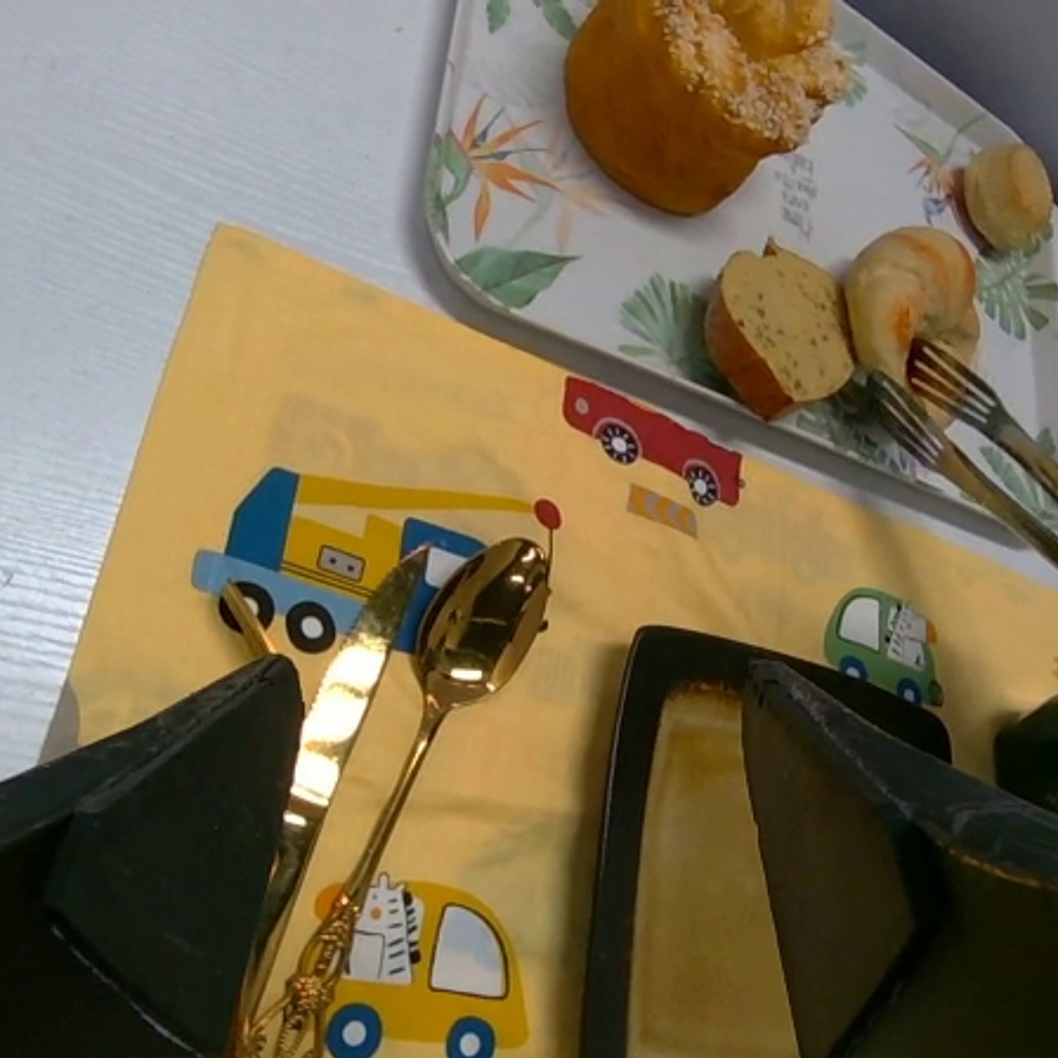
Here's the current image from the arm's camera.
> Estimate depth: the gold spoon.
33.2 cm
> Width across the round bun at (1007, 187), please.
5.5 cm
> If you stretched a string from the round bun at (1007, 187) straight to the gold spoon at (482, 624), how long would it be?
47.5 cm
